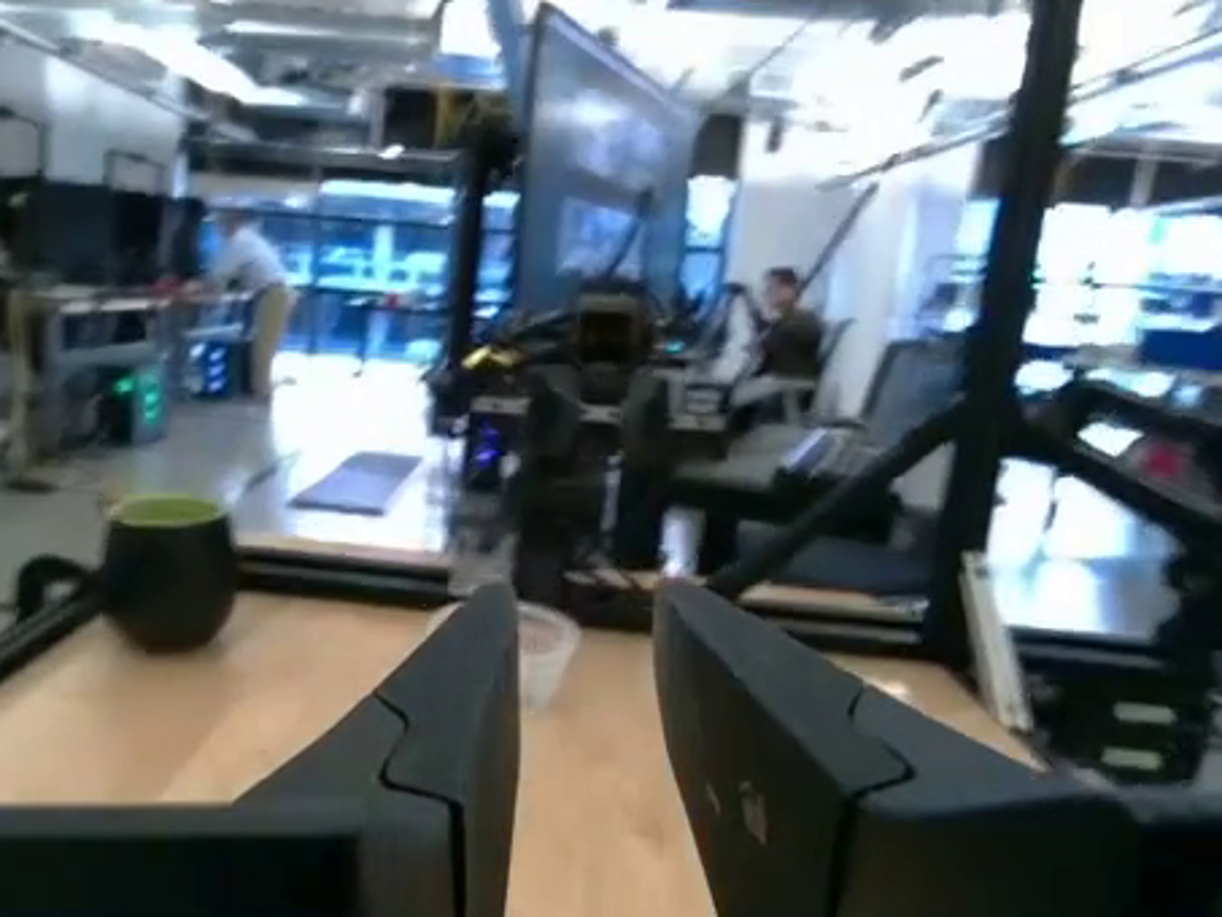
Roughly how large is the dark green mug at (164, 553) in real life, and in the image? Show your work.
Real size ~ 11.6 cm
Edges: (164, 497), (164, 651)
Size in pixels = 651 - 497 = 154 px
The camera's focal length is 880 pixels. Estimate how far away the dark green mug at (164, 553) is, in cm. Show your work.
Depth = focal length * real size / size in pixels = 880 * 11.6 / 154 = 66.3 cm
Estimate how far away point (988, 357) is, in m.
0.71
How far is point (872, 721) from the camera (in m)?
0.07
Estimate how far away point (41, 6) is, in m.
4.90
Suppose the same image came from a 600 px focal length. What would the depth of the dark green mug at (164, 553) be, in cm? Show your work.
Depth = focal length * real size / size in pixels = 600 * 11.6 / 154 = 45.2 cm
